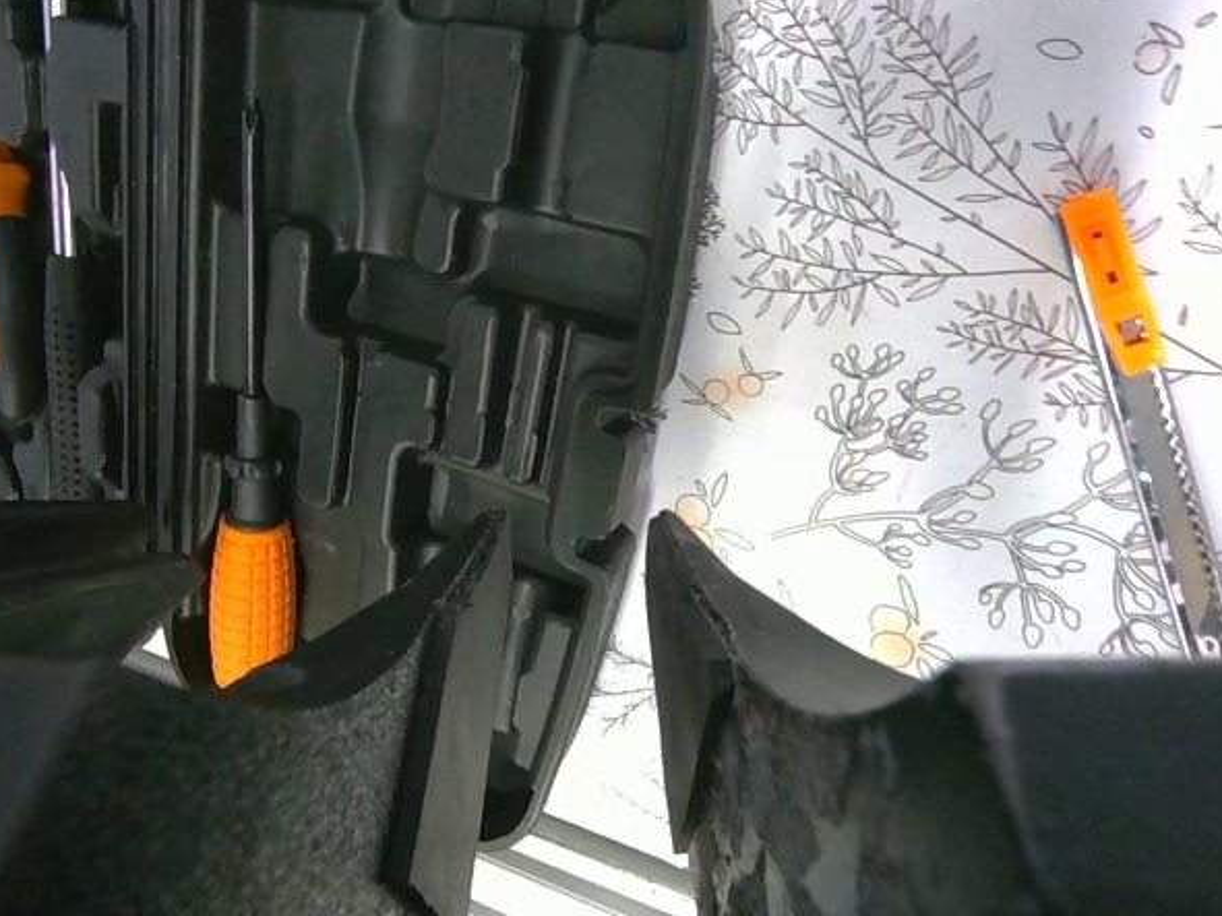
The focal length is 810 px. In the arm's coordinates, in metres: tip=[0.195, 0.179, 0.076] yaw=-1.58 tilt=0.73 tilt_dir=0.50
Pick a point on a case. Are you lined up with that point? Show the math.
Case: at (486, 94)
Going straight down, the gripper lands at: (688, 435)
Offset right in the image ≈ -0.044 m
Offset up in the image ≈ 0.085 m
Image right, in the arm's axes = (cos(yaw), sin(yaw)) = (cos(-1.58), sin(-1.58)) = (-0.009, -1.000)
Image up, in the arm's axes = (-sin(yaw), cos(yaw)) = (1.000, -0.009)
Move = offset right × image right + offset up × image up = -0.044 × (-0.009, -1.000) + 0.085 × (1.000, -0.009) = (0.085, 0.043) m
Goal = tip + move = (0.195, 0.179) + (0.085, 0.043) = (0.280, 0.222) m
Distance to move = √(0.085² + 0.043²) = 0.095 m
Lined up (within 0.02 m)? 0.095 ≥ 0.02, so no
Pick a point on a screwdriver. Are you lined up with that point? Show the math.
Screwdriver: at (253, 579)
Going straight down, the gripper lands at: (688, 435)
Offset right in the image ≈ -0.130 m
Offset up in the image ≈ -0.052 m
Image right, in the arm's axes = (cos(yaw), sin(yaw)) = (cos(-1.58), sin(-1.58)) = (-0.009, -1.000)
Image up, in the arm's axes = (-sin(yaw), cos(yaw)) = (1.000, -0.009)
Move = offset right × image right + offset up × image up = -0.130 × (-0.009, -1.000) + (-0.052) × (1.000, -0.009) = (-0.051, 0.130) m
Goal = tip + move = (0.195, 0.179) + (-0.051, 0.130) = (0.144, 0.309) m
Distance to move = √((-0.051)² + 0.130²) = 0.140 m
Lined up (within 0.02 m)? 0.140 ≥ 0.02, so no
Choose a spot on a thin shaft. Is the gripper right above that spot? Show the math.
Thin shaft: at (253, 129)
Going straight down, the gripper lands at: (688, 435)
Offset right in the image ≈ -0.118 m
Offset up in the image ≈ 0.080 m
Image right, in the arm's axes = (cos(yaw), sin(yaw)) = (cos(-1.58), sin(-1.58)) = (-0.009, -1.000)
Image up, in the arm's axes = (-sin(yaw), cos(yaw)) = (1.000, -0.009)
Move = offset right × image right + offset up × image up = -0.118 × (-0.009, -1.000) + 0.080 × (1.000, -0.009) = (0.081, 0.117) m
Goal = tip + move = (0.195, 0.179) + (0.081, 0.117) = (0.276, 0.296) m
Distance to move = √(0.081² + 0.117²) = 0.142 m
Lined up (within 0.02 m)? 0.142 ≥ 0.02, so no
